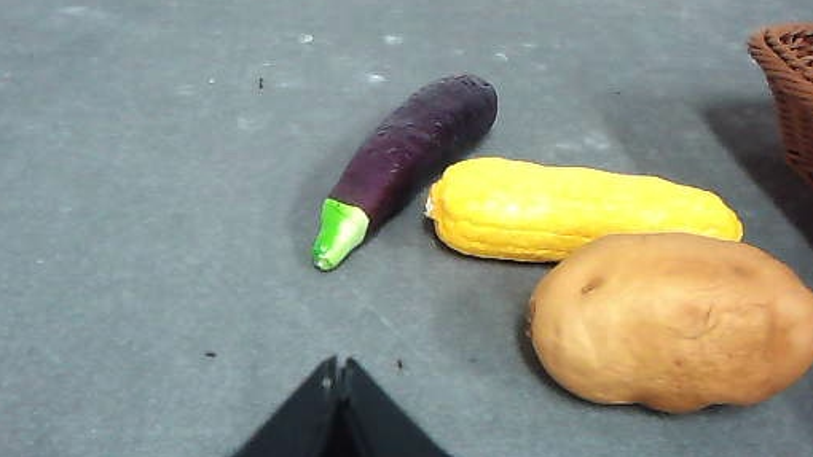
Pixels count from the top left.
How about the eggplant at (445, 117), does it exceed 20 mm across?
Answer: yes
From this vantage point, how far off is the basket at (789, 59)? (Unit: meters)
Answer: Its depth is about 0.361 m.
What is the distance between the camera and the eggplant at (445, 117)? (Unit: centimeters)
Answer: Roughly 36.8 cm.
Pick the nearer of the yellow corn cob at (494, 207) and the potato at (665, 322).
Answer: It's the potato.
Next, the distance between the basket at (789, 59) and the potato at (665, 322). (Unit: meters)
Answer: Around 0.212 m, point to point.
